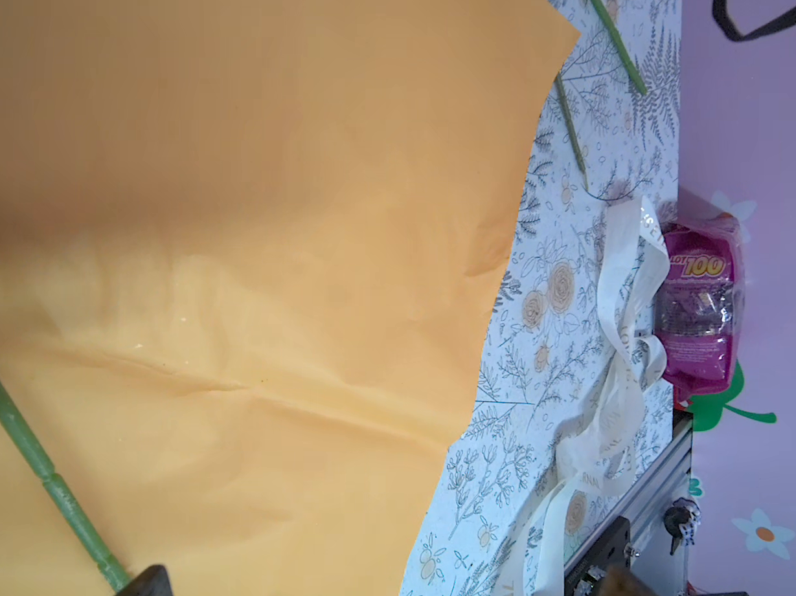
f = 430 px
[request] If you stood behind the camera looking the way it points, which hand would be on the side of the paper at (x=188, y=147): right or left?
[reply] Left
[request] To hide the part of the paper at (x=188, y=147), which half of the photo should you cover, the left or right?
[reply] Left
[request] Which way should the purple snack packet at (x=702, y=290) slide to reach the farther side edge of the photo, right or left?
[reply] Left
